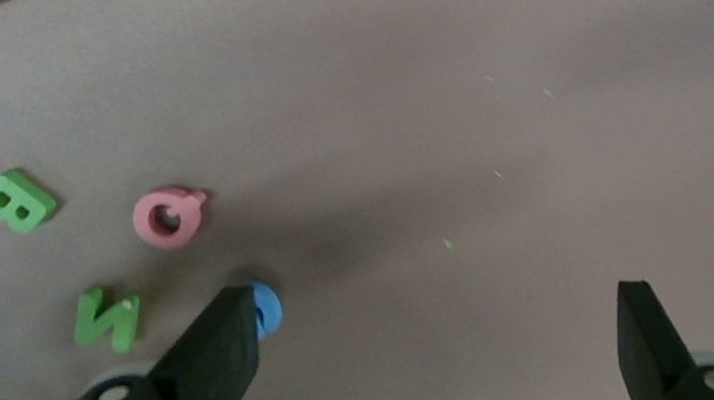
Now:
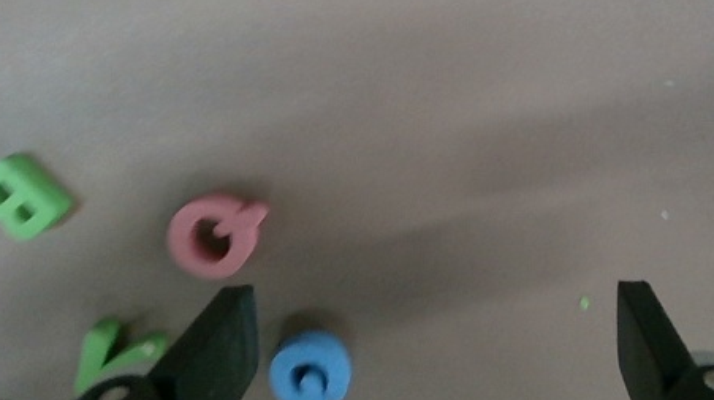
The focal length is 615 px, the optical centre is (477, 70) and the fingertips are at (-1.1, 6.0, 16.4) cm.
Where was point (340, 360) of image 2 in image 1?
[272, 300]
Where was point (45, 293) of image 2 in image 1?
[43, 271]
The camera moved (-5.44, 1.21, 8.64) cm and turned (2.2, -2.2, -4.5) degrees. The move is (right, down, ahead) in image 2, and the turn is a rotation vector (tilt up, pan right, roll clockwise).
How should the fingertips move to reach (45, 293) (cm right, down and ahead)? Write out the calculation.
In image 1: (43, 271)
Lens distortion: small
With the camera's turn undone = (43, 271) rotated by (-2.2, 2.2, 4.5) degrees = (58, 258)
Parallax in y = 258 - 293 = -35 px
Pixels from centre = 258 - 70 = 188 px
Depth = (focal length · move down - pixels from centre · move ahead) / parallax = (615 · 1.21 - 188 · 8.64) / (-35) = (744.15 - 1624.32) / (-35) = -880.17 / (-35) = 25.1 cm
Right of the camera ≈ -17.9 cm
Down from the camera ≈ 9.2 cm
Offset = (right, down, depth) - fingertips = (-17.9, 9.2, 25.1) - (-1.1, 6.0, 16.4) = (-16.8, 3.2, 8.7) cm
Between the fingers? no
